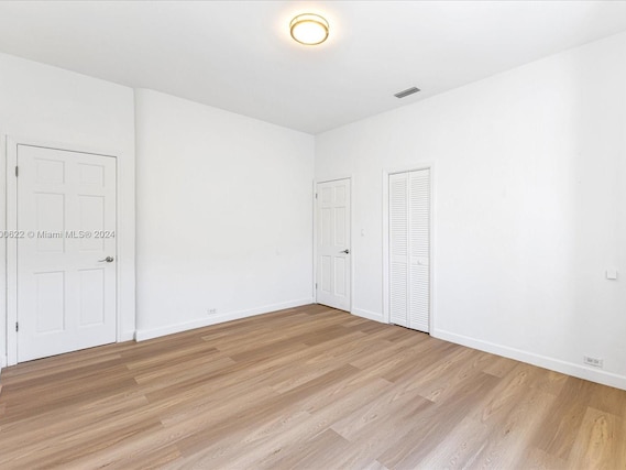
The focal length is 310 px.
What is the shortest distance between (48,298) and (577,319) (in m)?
5.16

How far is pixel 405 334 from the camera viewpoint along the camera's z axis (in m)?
3.86

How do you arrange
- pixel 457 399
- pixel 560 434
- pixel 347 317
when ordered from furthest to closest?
1. pixel 347 317
2. pixel 457 399
3. pixel 560 434

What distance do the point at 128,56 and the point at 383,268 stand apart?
3774 mm

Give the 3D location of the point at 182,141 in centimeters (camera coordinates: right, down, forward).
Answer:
(-167, -120, 403)

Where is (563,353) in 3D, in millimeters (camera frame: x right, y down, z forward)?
(2320, 1097, 2754)

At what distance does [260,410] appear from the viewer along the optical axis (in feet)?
7.52

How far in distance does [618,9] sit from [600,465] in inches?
123

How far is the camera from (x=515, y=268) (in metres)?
3.07

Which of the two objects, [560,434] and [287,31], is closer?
[560,434]

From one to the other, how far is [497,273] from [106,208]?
4403 mm

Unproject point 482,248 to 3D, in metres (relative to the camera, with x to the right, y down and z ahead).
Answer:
(1.87, 0.15, 3.32)

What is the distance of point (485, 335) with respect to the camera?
329cm

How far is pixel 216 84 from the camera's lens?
3582 millimetres

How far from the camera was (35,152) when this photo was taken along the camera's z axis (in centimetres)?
325

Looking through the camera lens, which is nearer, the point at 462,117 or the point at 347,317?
the point at 462,117

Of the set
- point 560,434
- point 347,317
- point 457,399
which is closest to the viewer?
point 560,434

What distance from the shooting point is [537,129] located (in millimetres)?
2911

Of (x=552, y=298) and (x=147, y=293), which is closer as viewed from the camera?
(x=552, y=298)

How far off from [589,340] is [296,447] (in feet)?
8.76

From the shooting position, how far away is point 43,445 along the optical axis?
1954 millimetres

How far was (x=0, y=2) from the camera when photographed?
239 cm

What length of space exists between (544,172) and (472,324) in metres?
1.74
